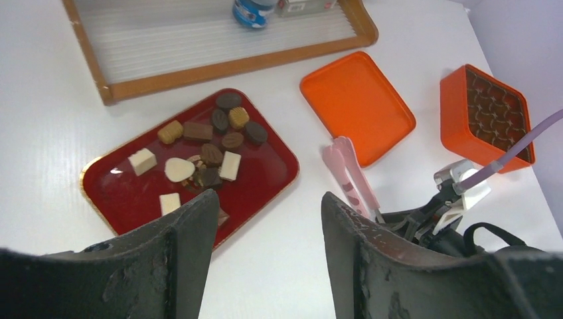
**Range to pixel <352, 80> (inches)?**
21.0 inches

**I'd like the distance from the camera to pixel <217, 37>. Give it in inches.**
17.8 inches

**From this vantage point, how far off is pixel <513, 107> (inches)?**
24.4 inches

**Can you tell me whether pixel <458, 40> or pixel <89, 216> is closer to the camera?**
pixel <89, 216>

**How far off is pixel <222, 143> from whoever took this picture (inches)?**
15.3 inches

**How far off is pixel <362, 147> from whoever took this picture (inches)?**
19.3 inches

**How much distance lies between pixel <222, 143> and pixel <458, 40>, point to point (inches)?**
26.5 inches

